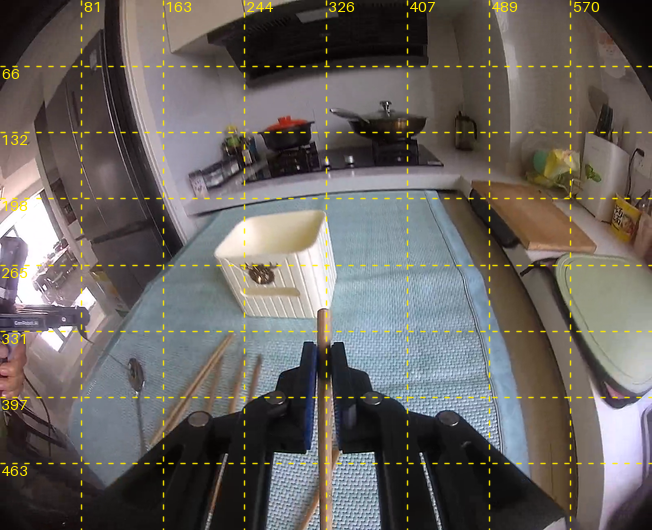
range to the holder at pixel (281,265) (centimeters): 33.1
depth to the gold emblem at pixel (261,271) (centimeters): 34.0
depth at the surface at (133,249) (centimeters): 103.9
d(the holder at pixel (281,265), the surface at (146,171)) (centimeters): 84.8
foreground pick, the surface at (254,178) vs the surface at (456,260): surface at (456,260)
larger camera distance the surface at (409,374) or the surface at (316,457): surface at (409,374)
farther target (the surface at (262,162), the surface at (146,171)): surface at (262,162)
